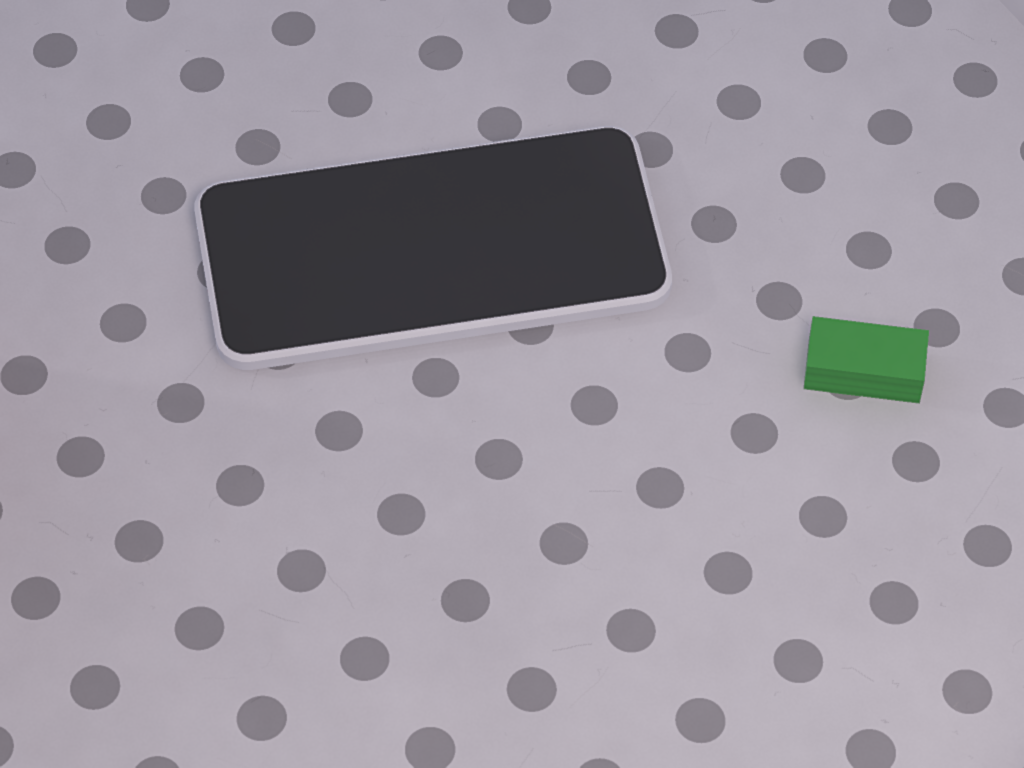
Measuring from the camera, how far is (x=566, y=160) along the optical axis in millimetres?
1129

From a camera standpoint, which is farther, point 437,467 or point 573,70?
point 573,70

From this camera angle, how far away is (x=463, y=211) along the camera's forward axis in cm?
111.7

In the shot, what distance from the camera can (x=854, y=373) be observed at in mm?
1077

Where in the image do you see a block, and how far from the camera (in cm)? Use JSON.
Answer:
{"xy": [866, 359], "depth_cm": 107.9}

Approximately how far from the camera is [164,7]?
3.852 ft

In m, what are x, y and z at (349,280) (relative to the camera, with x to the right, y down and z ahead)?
(-0.055, -0.035, 1.101)

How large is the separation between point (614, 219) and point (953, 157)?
0.12m

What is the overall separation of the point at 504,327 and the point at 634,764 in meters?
0.17

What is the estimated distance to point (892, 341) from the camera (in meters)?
1.08

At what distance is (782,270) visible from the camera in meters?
1.11

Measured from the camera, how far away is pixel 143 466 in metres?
1.07

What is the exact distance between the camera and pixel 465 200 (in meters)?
1.12

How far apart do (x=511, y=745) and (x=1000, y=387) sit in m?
0.21

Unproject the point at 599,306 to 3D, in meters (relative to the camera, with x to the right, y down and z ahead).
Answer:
(0.030, -0.026, 1.098)

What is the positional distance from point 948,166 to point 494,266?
167mm

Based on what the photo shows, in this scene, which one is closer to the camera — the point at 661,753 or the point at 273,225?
the point at 661,753
